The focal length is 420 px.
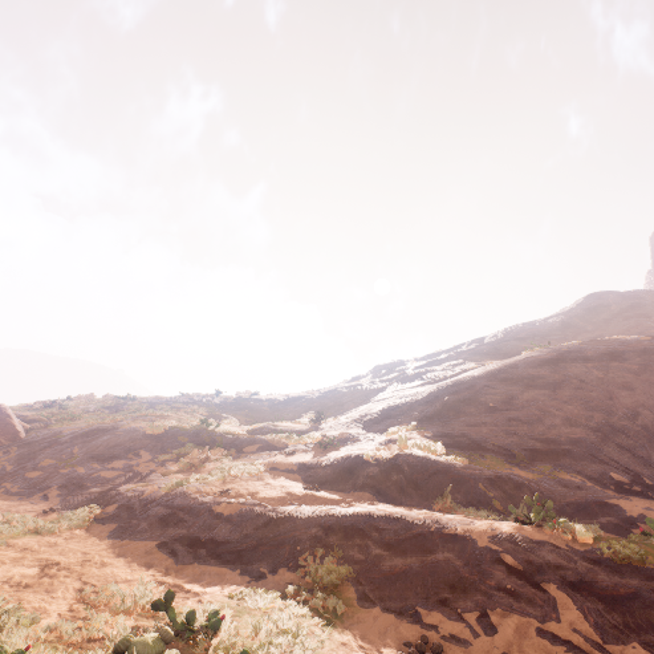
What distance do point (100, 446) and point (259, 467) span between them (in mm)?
7891

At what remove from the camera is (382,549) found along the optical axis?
663 centimetres

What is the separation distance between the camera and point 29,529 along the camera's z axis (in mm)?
9246

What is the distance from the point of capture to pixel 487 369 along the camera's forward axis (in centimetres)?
1783

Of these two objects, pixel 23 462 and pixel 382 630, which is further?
pixel 23 462

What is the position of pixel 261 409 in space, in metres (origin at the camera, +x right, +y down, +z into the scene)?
(-4.38, 5.85, 29.40)

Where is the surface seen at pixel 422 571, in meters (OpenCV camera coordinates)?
(1.43, 3.64, 6.00)

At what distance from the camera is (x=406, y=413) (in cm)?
1639

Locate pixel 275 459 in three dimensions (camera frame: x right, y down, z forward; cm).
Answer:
(-155, 415, 1298)

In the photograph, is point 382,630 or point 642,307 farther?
point 642,307

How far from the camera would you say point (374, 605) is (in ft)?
18.0

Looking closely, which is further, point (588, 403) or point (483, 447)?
point (588, 403)

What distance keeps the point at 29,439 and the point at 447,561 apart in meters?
19.3

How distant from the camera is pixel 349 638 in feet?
15.4

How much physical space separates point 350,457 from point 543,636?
7123 mm

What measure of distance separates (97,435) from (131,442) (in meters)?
2.32

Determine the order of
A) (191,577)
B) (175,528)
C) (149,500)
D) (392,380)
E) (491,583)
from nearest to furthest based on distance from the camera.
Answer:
(491,583) < (191,577) < (175,528) < (149,500) < (392,380)

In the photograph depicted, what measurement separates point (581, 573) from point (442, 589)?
1964mm

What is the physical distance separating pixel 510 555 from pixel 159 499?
25.8 feet

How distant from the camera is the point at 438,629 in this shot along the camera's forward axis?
4.89 meters

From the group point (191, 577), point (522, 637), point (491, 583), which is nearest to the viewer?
point (522, 637)

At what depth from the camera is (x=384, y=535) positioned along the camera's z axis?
6886 mm

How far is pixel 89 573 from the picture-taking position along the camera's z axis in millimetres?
6696
